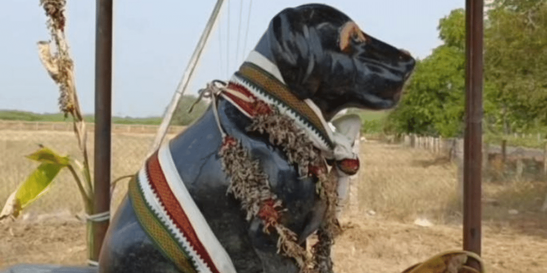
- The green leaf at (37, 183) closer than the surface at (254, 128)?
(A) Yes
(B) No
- (B) No
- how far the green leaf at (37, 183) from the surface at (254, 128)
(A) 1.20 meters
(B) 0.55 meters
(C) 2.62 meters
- (A) 1.20 meters
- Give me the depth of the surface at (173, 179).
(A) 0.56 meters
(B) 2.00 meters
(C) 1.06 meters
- (B) 2.00 meters
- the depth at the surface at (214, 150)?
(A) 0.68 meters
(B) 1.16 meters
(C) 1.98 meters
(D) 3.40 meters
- (C) 1.98 meters
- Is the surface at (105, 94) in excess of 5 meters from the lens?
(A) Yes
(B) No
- (B) No
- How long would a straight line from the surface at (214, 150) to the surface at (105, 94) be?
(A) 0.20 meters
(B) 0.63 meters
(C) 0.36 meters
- (B) 0.63 meters
